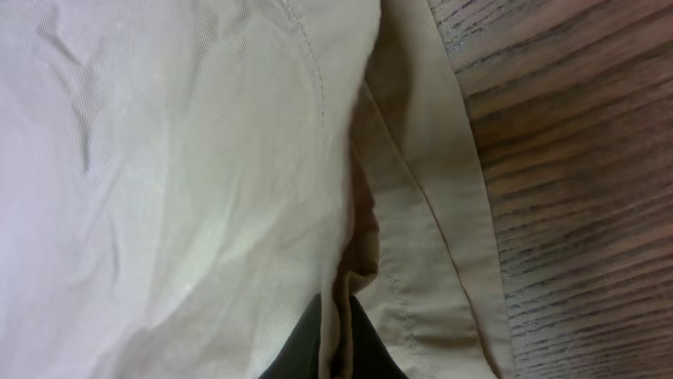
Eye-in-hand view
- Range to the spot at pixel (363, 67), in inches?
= 4.7
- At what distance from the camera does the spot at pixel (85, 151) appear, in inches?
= 6.8
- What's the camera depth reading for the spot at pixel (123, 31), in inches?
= 5.8
